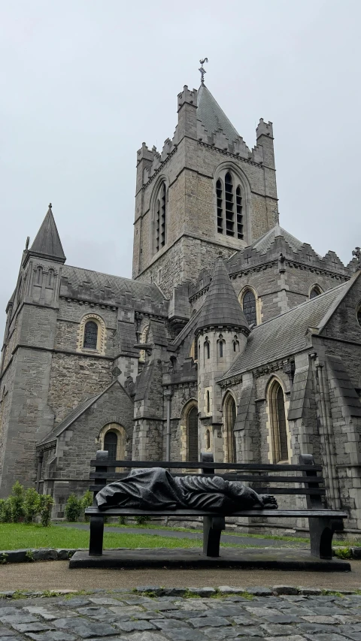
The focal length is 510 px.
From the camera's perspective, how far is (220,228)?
123ft

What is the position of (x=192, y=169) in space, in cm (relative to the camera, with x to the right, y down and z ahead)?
(91, -1109, 3716)

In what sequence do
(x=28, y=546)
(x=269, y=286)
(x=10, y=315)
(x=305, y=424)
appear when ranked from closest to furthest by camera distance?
(x=28, y=546) < (x=305, y=424) < (x=269, y=286) < (x=10, y=315)

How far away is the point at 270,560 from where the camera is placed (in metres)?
6.73

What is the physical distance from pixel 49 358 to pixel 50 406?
264 cm

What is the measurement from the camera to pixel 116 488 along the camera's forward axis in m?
6.57

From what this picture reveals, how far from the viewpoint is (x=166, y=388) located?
2392 centimetres

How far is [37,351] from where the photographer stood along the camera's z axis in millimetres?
27125

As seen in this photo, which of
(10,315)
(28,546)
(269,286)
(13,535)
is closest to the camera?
(28,546)

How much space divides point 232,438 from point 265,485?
3.20 m

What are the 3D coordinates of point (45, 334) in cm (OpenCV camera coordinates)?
(-737, 78, 2764)

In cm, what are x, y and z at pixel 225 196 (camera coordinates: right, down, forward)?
(343, -952, 3884)

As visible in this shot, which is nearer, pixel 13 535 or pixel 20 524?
pixel 13 535

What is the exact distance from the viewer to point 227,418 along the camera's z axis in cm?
2062

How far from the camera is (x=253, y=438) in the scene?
1809cm

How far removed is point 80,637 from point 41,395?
23.8 m

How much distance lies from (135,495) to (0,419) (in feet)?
84.6

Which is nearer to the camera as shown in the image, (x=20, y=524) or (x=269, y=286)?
(x=20, y=524)

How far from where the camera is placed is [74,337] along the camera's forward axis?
2852 centimetres

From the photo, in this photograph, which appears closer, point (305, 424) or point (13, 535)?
point (13, 535)

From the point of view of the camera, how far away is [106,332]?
29703mm

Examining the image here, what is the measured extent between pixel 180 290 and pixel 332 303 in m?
15.0

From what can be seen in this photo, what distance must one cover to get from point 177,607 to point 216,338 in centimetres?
1767
